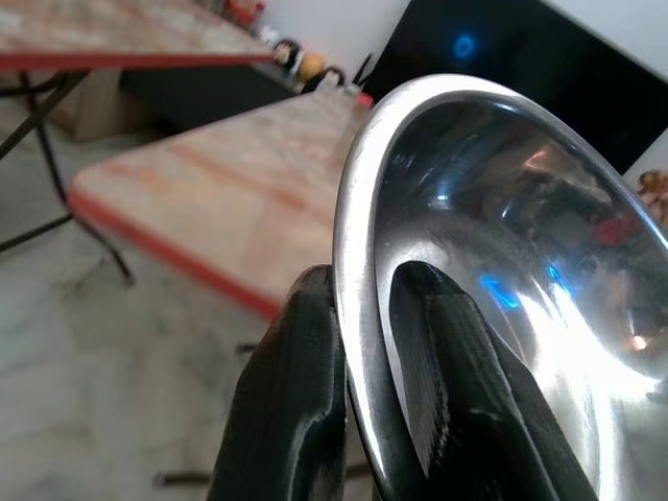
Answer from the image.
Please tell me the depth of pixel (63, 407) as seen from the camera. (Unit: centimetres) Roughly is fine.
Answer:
Looks like 88 cm.
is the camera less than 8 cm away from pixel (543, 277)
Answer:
no
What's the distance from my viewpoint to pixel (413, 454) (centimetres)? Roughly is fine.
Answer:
It's about 7 cm away.
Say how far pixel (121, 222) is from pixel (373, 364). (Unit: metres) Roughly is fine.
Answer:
Looks like 0.24 m.
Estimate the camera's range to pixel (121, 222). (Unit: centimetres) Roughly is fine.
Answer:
About 26 cm.
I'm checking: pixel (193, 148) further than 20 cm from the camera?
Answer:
yes
